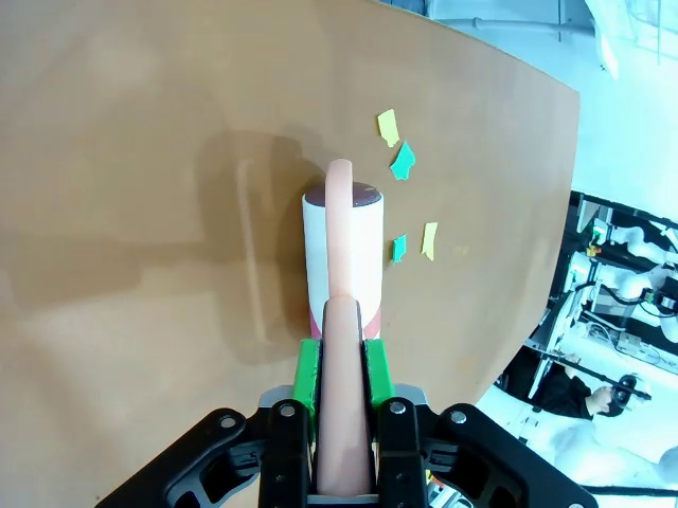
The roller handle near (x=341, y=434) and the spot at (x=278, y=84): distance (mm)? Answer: That's roughly 159 millimeters.
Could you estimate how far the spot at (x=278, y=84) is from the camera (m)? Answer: It's about 0.176 meters away.
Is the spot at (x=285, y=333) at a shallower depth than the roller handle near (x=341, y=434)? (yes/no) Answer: no
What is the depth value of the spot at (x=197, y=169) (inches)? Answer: Maybe 6.3 inches.
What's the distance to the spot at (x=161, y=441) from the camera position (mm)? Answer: Estimated at 184 millimeters.
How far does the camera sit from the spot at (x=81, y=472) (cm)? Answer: Somewhere near 14.8 centimeters.
